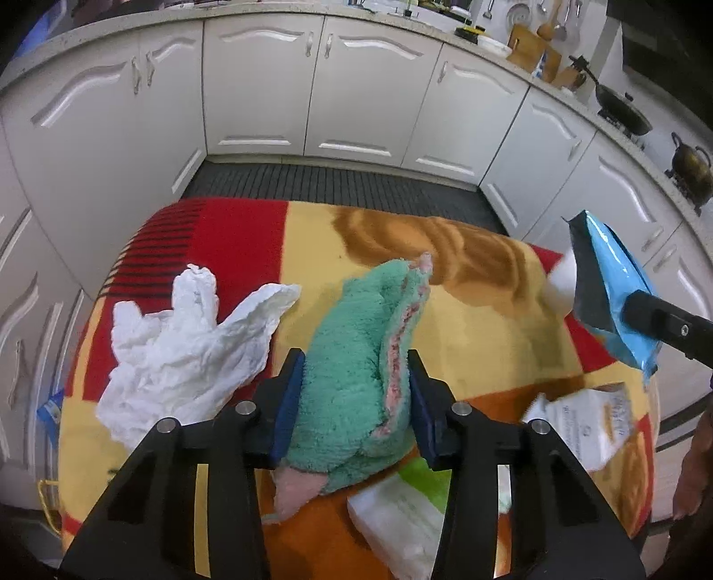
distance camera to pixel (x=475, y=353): 169 millimetres
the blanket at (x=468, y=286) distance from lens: 203 millimetres
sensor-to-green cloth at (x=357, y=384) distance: 99 millimetres
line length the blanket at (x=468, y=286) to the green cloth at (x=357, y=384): 143 millimetres
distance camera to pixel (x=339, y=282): 182 millimetres
